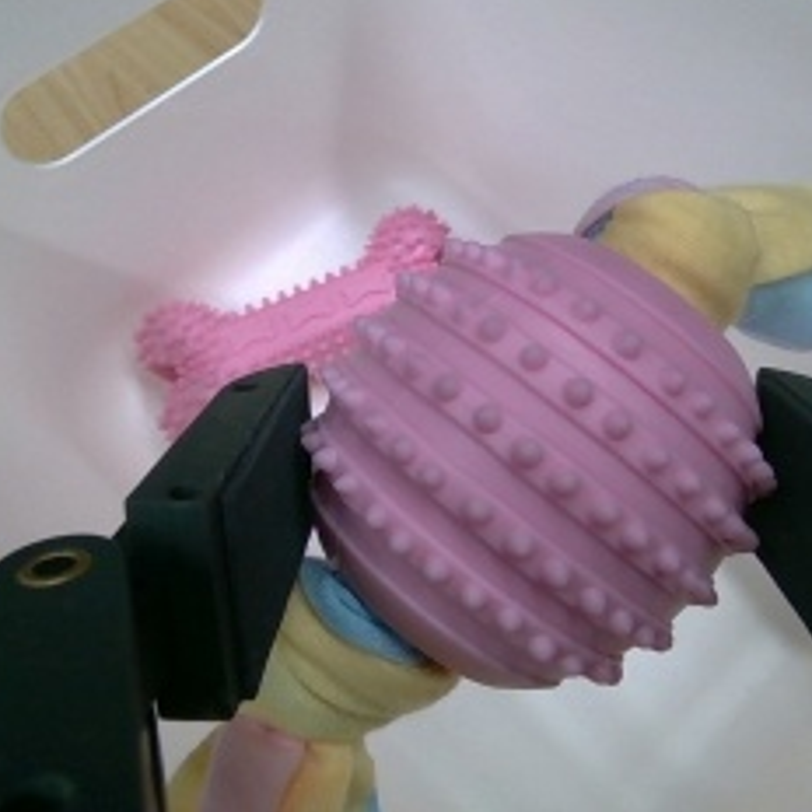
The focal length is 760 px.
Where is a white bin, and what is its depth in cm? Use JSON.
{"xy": [470, 96], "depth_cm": 25.2}
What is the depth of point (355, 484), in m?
0.084
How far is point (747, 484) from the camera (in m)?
0.086
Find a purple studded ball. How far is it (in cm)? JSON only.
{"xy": [544, 470], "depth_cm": 7.6}
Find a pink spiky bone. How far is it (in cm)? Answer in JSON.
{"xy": [204, 344], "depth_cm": 24.8}
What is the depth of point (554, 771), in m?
0.225
